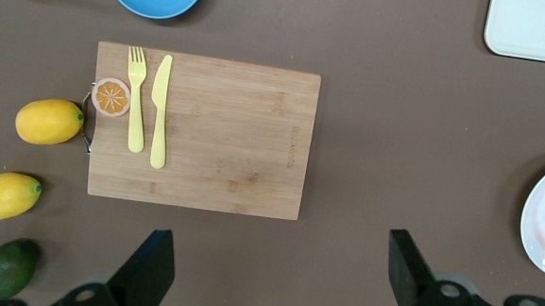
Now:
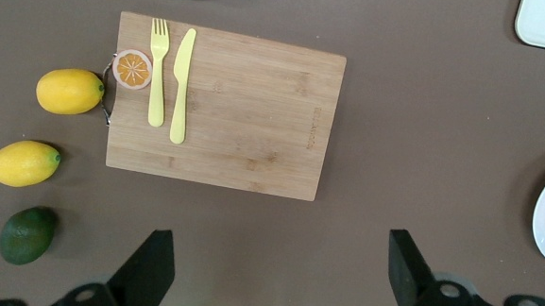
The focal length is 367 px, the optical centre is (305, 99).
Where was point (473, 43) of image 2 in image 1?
[445, 56]
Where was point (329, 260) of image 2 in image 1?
[316, 280]
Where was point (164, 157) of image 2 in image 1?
[146, 182]
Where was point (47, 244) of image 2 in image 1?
[29, 277]
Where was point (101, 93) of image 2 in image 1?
[80, 121]
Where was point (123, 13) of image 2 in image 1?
[100, 43]
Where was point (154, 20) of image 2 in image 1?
[130, 48]
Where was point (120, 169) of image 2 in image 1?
[102, 197]
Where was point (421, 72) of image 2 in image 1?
[396, 86]
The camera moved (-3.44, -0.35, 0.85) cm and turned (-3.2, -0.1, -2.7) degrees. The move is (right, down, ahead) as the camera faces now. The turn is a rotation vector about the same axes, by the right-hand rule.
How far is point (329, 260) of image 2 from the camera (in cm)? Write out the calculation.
In image 1: (316, 280)
Lens distortion: small
With the camera's turn undone = (316, 280) rotated by (3.2, 0.1, 2.7) degrees = (309, 256)
Disparity in x = 309 - 329 = -20 px
Pixels from centre = 309 - 305 = 4 px
Depth = (focal length × move right - pixels from centre × move ahead) / disparity = (367 × (-3.44) - 4 × 0.85) / (-20) = (-1262.48 - 3.4) / (-20) = -1265.88 / (-20) = 63.3 cm
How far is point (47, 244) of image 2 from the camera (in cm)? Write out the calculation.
In image 1: (29, 277)
Lens distortion: small
With the camera's turn undone = (29, 277) rotated by (3.2, 0.1, 2.7) degrees = (29, 239)
Disparity in x = 29 - 47 = -18 px
Pixels from centre = 29 - 305 = -276 px
Depth = (focal length × move right - pixels from centre × move ahead) / disparity = (367 × (-3.44) - (-276) × 0.85) / (-18) = (-1262.48 - (-234.6)) / (-18) = -1027.88 / (-18) = 57.1 cm
